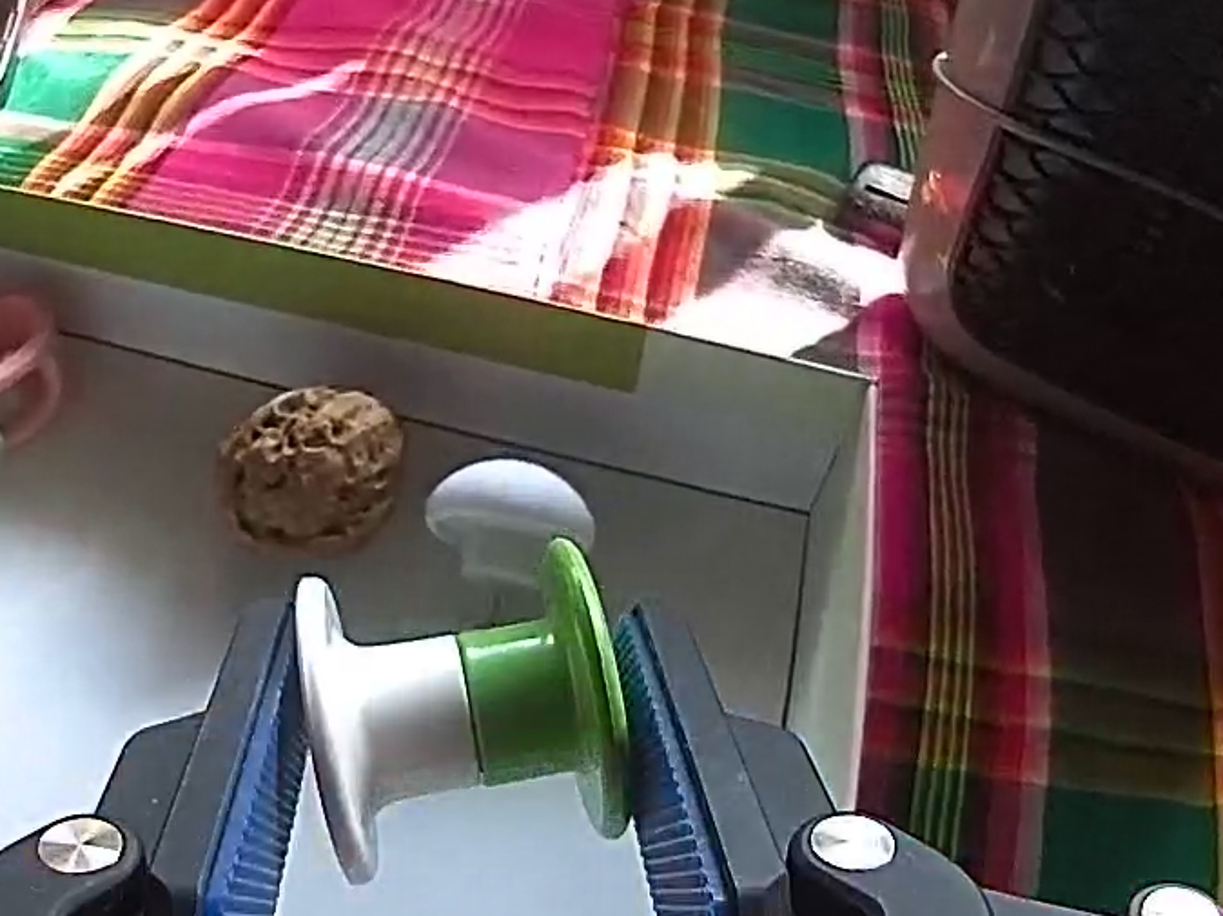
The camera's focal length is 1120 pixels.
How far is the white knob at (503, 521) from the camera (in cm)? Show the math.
Actual size ≈ 1.9 cm
Edges: (457, 556), (561, 479)
Size in pixels = √((561 − 457)² + (556 − 479)²) = 129 px
Distance from the camera = focal length × actual size ÷ size in pixels = 1120 × 1.9 ÷ 129 = 16.5 cm
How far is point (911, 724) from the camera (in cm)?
16.3
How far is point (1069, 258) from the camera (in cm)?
18.0
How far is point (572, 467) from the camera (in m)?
0.194
